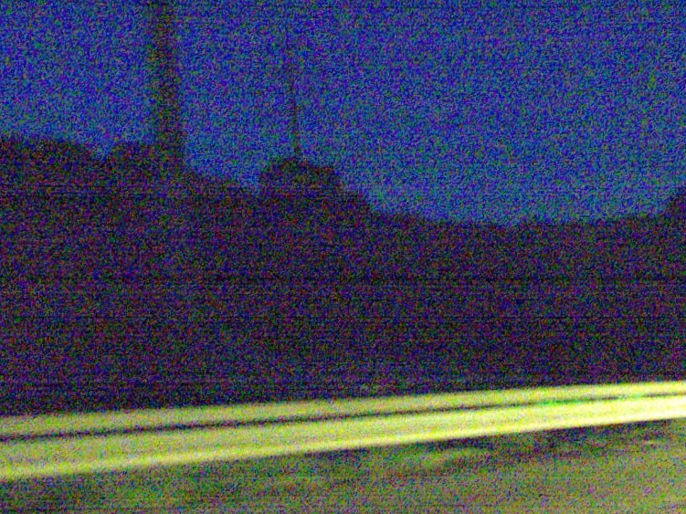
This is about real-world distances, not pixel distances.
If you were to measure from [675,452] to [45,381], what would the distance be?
43.3 metres

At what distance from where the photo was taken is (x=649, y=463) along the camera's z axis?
10813mm

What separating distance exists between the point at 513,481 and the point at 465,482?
563 millimetres

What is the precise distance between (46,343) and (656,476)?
42998 millimetres

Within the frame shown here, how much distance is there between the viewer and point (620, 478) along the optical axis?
31.5 feet

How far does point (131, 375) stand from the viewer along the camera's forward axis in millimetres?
55613

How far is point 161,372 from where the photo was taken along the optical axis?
193ft

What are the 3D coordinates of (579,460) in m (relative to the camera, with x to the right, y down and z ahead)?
(3.01, 2.49, 11.13)

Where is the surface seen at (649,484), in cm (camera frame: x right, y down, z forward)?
(325, 230, 914)

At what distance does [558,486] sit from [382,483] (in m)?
1.91

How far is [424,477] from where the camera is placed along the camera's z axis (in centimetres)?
1012

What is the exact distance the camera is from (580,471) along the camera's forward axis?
33.5 ft

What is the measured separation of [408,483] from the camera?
31.6 ft

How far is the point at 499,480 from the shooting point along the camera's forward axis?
9.66m

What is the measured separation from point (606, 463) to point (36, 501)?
6.73m

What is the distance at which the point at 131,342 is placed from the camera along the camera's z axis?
184 feet

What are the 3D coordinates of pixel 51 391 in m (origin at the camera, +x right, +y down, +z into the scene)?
(-15.70, 7.10, 51.03)
